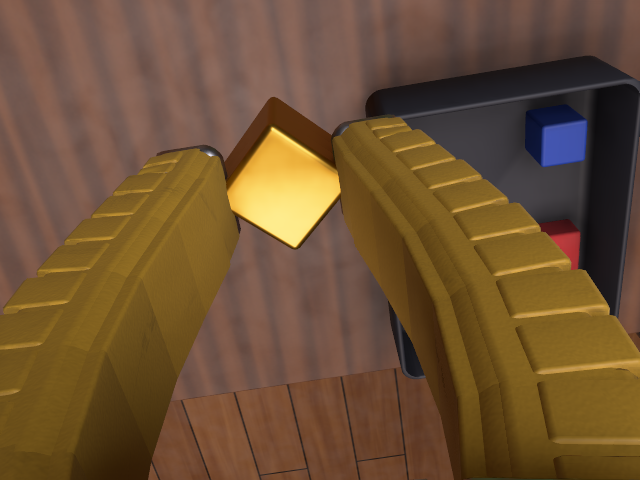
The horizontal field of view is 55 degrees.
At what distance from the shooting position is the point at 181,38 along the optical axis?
0.318 meters

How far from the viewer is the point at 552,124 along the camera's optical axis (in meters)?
0.319

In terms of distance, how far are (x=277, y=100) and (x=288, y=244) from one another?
0.041 metres

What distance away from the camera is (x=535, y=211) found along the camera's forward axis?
376mm

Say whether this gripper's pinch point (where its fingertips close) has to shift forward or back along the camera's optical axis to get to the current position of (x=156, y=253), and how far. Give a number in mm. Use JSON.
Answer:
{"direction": "back", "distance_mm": 48}

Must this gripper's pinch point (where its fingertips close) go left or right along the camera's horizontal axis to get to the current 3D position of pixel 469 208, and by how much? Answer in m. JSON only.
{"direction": "right", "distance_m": 0.037}

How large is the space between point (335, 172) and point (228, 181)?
28mm

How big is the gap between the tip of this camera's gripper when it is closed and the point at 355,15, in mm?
182

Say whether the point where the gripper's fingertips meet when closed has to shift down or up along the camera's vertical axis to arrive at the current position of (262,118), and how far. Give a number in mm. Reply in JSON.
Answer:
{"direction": "up", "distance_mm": 18}

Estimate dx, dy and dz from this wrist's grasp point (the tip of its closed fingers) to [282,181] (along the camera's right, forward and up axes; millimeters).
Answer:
(0, -5, 1)

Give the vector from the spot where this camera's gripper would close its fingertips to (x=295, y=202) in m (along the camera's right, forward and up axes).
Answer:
(0.003, -0.002, -0.004)

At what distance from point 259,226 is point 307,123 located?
0.033 meters

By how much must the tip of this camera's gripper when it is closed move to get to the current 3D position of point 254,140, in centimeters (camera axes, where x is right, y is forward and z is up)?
(-0.7, -0.8, 1.1)

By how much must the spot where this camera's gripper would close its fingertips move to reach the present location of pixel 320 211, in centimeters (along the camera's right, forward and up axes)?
(1.0, 0.0, -0.7)

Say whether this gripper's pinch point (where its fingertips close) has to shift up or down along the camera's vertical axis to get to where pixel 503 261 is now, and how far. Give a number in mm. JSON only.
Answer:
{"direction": "down", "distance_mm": 18}

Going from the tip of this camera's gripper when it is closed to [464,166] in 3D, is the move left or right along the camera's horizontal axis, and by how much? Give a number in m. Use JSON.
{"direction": "right", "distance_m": 0.039}

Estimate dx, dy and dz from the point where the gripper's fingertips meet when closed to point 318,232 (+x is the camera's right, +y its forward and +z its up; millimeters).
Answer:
(9, 212, -10)

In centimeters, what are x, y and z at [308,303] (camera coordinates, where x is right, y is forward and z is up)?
(-0.8, 40.6, -4.2)

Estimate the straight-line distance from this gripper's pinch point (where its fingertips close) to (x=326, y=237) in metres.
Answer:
0.215

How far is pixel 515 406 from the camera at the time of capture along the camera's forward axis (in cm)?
7.0
